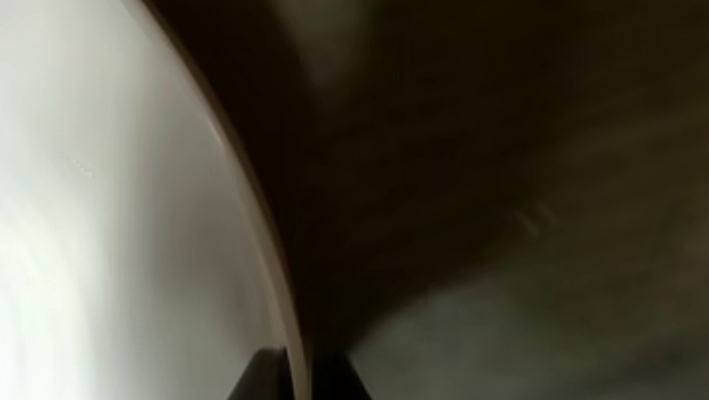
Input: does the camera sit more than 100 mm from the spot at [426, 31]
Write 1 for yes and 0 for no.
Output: 0
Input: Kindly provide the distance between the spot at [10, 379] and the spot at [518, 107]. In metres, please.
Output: 0.102 m.
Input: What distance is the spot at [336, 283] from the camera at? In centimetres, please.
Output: 9.9 cm.
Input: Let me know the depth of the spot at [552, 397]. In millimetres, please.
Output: 103 mm.
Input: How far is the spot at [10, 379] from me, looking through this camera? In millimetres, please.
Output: 117 mm.
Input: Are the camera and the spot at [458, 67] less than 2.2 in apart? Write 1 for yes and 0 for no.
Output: 0
